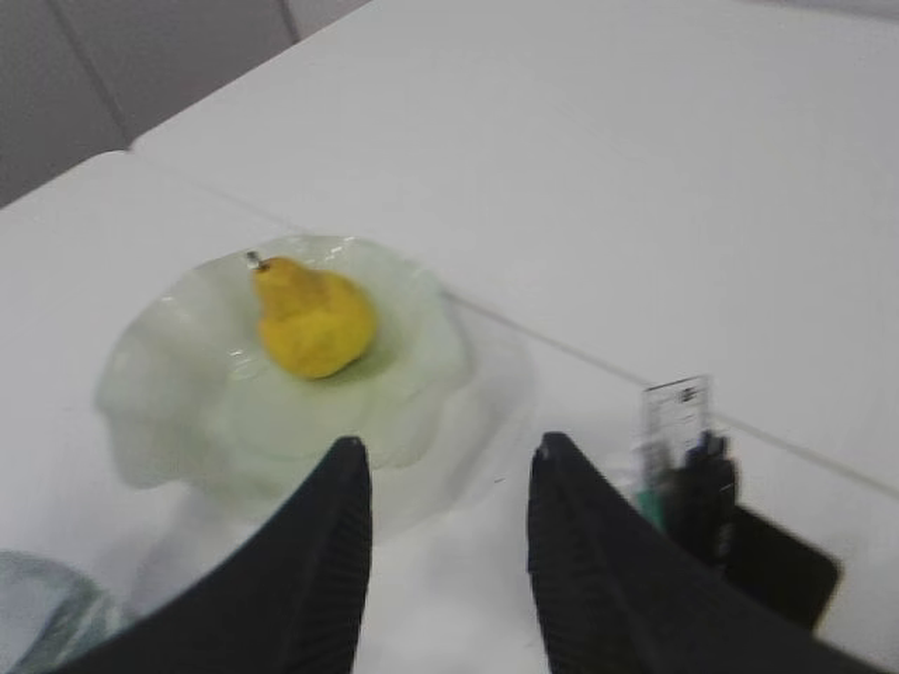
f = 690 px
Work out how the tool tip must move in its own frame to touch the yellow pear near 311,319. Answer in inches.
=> 3.1 inches left, 4.2 inches down, 11.2 inches forward
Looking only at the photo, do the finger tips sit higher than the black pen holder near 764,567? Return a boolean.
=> True
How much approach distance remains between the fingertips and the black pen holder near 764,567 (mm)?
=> 77 millimetres
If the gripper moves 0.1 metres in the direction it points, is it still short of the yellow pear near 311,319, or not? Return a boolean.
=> True
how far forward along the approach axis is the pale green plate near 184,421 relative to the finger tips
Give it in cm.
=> 27.4 centimetres
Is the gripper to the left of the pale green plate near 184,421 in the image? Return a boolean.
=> False
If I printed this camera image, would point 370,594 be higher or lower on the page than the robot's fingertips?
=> Lower
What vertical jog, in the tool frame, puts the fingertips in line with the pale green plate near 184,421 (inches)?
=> 6.8 inches down
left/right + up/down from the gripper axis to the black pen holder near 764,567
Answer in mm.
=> 110 millimetres right, 105 millimetres down
